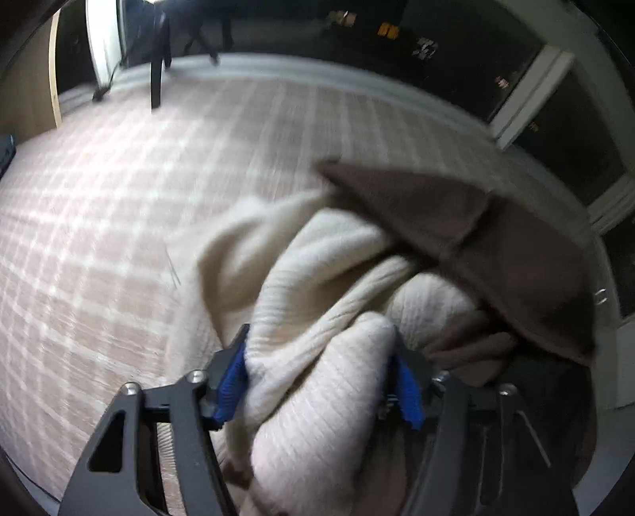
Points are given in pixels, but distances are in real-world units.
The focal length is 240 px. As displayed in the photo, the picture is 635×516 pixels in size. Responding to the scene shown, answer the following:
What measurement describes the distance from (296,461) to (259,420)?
0.023 m

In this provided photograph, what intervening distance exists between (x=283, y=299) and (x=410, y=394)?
70 millimetres

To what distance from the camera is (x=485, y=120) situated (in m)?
0.391

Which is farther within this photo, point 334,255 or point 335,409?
point 334,255

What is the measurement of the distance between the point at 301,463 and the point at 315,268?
91 millimetres

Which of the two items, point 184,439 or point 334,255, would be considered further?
point 334,255

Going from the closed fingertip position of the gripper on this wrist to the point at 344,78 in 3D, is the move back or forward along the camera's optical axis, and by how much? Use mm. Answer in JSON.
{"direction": "forward", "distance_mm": 225}

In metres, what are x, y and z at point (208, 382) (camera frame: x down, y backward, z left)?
(0.041, -0.070, 0.037)

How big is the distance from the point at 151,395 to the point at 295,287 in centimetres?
8.1

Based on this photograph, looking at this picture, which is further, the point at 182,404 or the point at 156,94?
the point at 156,94

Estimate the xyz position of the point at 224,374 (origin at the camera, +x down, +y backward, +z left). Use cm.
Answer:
(3.9, -7.5, 3.2)

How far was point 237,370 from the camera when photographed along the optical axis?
82mm

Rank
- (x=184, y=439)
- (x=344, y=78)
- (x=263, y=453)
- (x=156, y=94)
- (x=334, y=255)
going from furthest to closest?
1. (x=344, y=78)
2. (x=156, y=94)
3. (x=334, y=255)
4. (x=263, y=453)
5. (x=184, y=439)

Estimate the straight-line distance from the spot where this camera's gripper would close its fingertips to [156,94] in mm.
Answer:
403

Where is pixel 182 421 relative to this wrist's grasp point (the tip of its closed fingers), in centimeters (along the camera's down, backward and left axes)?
(0.9, 7.8, 3.9)

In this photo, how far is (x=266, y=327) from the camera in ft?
0.345

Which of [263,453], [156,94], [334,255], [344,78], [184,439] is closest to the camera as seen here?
[184,439]

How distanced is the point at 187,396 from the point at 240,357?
0.031 metres

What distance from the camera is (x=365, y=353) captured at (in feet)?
0.299

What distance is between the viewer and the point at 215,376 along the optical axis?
0.240 ft

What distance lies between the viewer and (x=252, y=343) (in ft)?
0.327

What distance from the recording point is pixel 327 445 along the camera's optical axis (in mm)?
72

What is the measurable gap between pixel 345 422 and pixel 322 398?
0.042 feet

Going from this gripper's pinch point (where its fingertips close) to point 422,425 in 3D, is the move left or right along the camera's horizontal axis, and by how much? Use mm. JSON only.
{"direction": "right", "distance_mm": 32}

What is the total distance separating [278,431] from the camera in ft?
0.257

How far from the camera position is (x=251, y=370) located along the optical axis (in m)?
0.092

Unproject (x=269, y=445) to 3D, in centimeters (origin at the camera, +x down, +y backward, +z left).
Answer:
(7.2, -7.5, 1.9)
